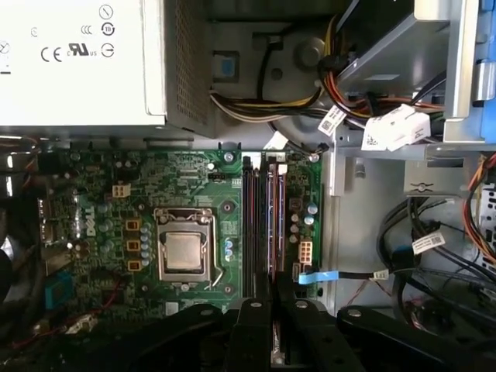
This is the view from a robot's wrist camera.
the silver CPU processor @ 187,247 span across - 0.049 m
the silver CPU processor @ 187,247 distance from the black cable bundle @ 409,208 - 0.192 m
